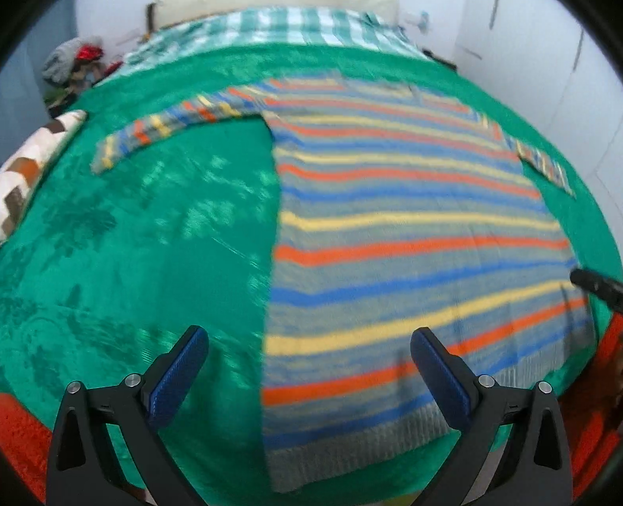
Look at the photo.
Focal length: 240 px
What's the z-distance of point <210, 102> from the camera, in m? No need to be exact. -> 0.28
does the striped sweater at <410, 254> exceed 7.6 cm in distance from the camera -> Yes.
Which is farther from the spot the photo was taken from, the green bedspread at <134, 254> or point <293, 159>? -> point <293, 159>
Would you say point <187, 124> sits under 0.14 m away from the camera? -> No.
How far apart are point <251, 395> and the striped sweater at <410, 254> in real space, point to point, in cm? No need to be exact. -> 14
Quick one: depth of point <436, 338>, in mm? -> 92
